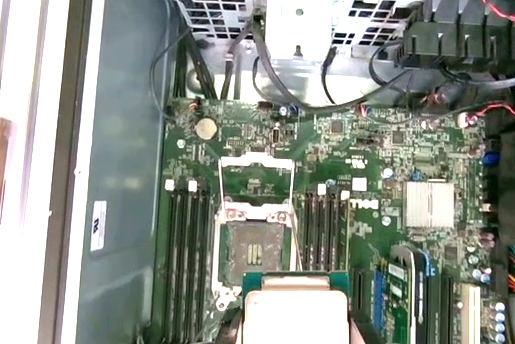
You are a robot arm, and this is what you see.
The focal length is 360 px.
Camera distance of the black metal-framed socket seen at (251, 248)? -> About 32.8 centimeters
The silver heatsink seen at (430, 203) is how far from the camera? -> About 32.5 centimeters
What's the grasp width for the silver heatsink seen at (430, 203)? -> About 4.6 centimeters
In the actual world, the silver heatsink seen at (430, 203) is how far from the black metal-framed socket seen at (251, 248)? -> About 16.7 centimeters
